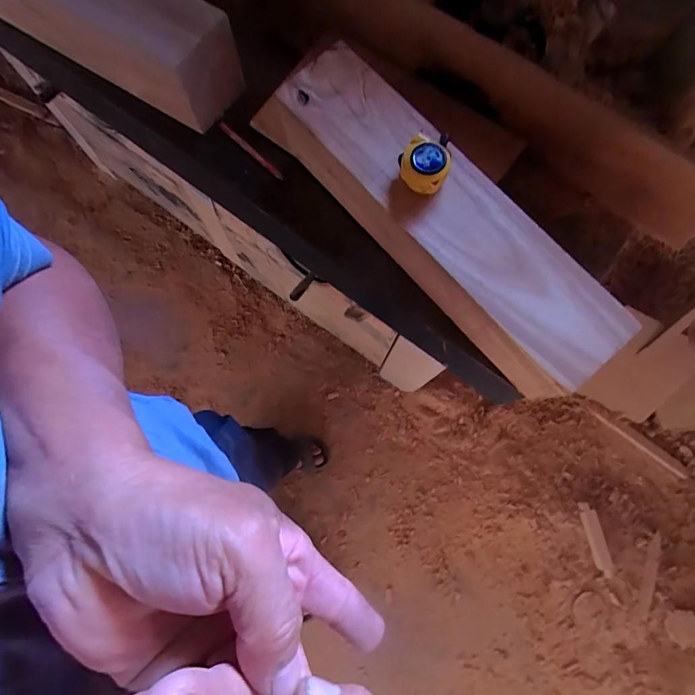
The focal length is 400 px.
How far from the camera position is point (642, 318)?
1.22 metres

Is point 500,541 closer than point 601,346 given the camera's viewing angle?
No

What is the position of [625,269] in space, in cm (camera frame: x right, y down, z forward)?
(100.0, -28.0, 143.4)

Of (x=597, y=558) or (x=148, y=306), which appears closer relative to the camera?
(x=597, y=558)

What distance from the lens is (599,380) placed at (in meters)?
1.31

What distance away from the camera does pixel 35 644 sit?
19.0 cm

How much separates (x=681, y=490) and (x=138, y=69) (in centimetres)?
174.1

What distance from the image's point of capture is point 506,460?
1.29 meters

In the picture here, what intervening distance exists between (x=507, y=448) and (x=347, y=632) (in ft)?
4.09

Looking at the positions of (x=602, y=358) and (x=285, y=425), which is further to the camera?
(x=285, y=425)

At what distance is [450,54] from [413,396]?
0.94 meters

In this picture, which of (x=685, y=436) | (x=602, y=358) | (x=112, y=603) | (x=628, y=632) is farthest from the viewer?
(x=685, y=436)

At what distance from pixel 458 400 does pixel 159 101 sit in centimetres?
111.7

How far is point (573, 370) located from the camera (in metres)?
0.45

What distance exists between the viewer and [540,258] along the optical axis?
468 mm

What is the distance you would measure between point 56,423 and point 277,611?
129 mm

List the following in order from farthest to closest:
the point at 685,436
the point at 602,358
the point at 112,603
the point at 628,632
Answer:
1. the point at 685,436
2. the point at 628,632
3. the point at 602,358
4. the point at 112,603

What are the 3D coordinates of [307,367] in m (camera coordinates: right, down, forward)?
(-0.139, 0.069, 1.377)

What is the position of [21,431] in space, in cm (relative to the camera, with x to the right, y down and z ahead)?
(-15.1, 3.9, 18.5)

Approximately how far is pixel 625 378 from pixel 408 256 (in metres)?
1.13

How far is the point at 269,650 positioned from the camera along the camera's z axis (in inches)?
5.79

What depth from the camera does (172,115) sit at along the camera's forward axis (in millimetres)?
668

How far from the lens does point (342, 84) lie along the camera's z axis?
52.1 centimetres
